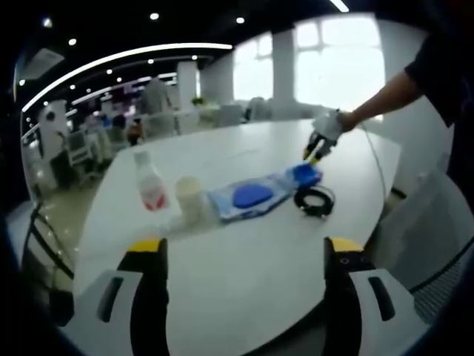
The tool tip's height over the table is 14.3 cm.
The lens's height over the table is 24.7 cm.
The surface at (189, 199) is 7.0 cm above the table.
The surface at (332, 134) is 16.5 cm above the table.
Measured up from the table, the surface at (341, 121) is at 20.3 cm.
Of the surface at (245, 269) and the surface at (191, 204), the surface at (245, 269) is lower.
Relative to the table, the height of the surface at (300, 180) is 1.9 cm.
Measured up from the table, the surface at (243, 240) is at 0.0 cm.
